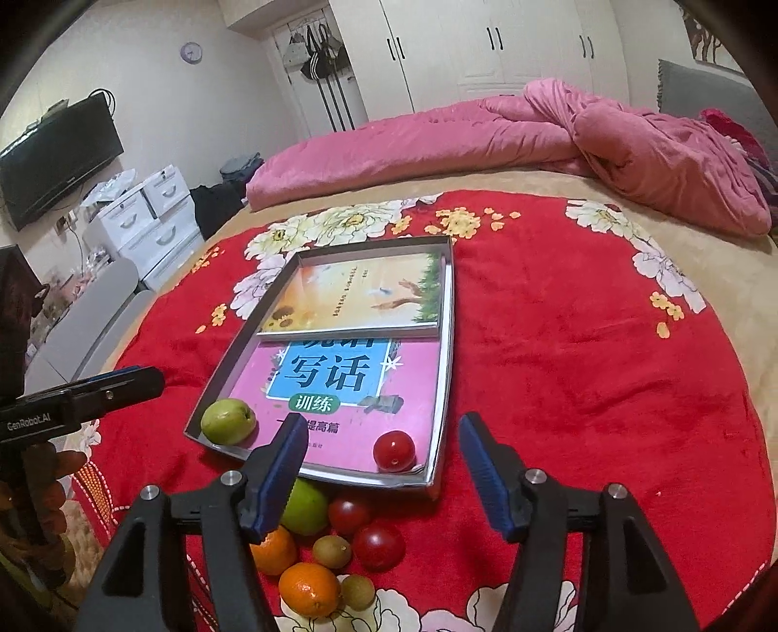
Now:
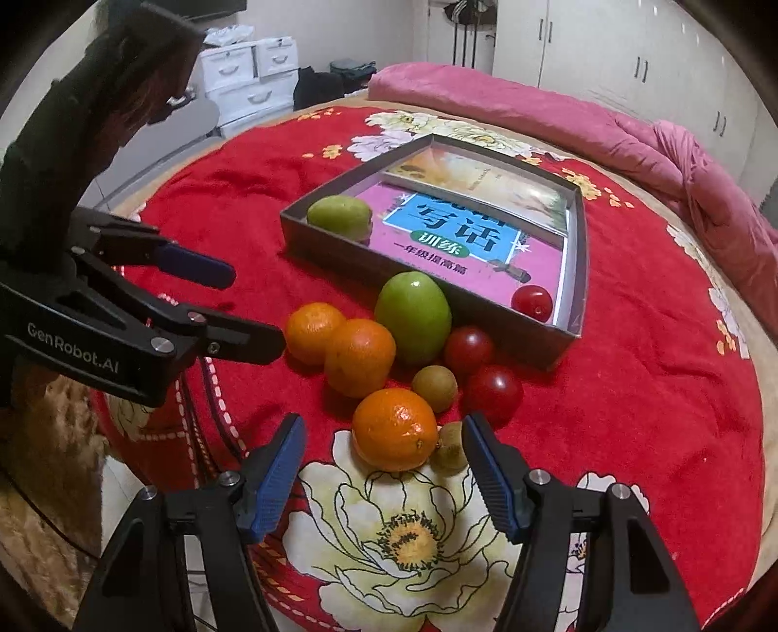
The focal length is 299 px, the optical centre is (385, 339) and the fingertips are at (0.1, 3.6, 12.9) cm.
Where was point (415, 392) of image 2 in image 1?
[314, 560]
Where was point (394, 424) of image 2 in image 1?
[298, 596]
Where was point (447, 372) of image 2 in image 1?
[333, 540]
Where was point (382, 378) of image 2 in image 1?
[286, 560]
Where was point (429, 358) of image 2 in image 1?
[319, 530]
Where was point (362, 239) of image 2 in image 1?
[251, 431]
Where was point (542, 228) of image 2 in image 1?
[408, 329]
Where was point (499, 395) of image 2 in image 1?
[376, 550]
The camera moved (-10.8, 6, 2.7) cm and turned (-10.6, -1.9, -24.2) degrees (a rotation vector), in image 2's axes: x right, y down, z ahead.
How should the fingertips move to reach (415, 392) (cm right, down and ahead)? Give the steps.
Same point in image 1: (314, 560)
Lens distortion: too large to triangulate
Depth ≈ 15.5 cm
Right of the camera = (x - centre x) × depth / focal length = (415 - 385) × 15.5 / 299 = 1.6 cm
Down from the camera = (y - centre y) × depth / focal length = (392 - 339) × 15.5 / 299 = 2.7 cm
Offset = (right, down, depth) - fingertips = (1.6, 2.7, 15.5) - (0.1, 3.6, 12.9) = (1.5, -0.9, 2.6) cm
Between the fingers? no
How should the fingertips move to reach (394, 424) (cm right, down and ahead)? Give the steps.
Same point in image 1: (298, 596)
Lens distortion: too large to triangulate
Depth ≈ 12.9 cm
Right of the camera = (x - centre x) × depth / focal length = (394 - 385) × 12.9 / 299 = 0.4 cm
Down from the camera = (y - centre y) × depth / focal length = (424 - 339) × 12.9 / 299 = 3.7 cm
Offset = (right, down, depth) - fingertips = (0.4, 3.7, 12.9) - (0.1, 3.6, 12.9) = (0.3, 0.1, 0.0) cm
Between the fingers? yes
